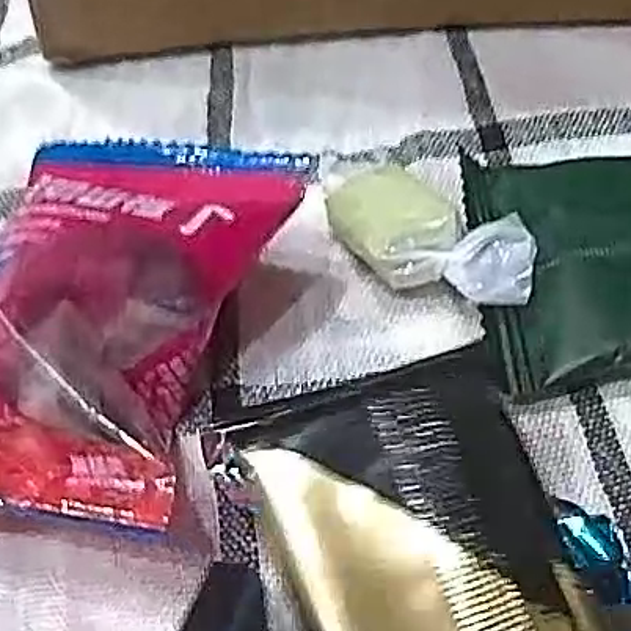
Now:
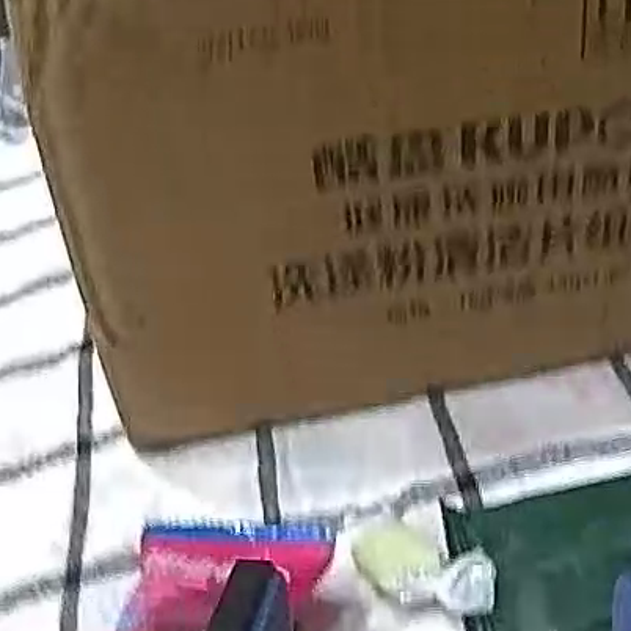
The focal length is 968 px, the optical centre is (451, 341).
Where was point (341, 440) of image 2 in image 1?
[324, 68]
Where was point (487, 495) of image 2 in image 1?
[520, 154]
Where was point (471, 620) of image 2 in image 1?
[493, 313]
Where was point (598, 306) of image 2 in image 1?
out of view
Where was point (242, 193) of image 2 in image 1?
out of view
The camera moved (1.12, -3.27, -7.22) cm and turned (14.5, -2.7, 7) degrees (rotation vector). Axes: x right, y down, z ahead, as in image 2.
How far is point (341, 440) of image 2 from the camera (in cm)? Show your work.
Same point in image 1: (324, 68)
Lens distortion: too large to triangulate
Estimated depth: about 28.8 cm
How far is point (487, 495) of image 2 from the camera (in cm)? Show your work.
Same point in image 1: (520, 154)
Lens distortion: small
Without the rotation = (520, 154) rotated by (-14.5, 2.7, -7) degrees = (556, 391)
Shift in y = 391 - 495 = -104 px
Pixels from centre = 391 - 341 = 50 px
Depth = (focal length * move down - pixels from centre * move ahead) / shift = (968 * (-3.27) - 50 * (-7.22)) / (-104) = (-3165.36 - (-361)) / (-104) = -2804.36 / (-104) = 27.0 cm
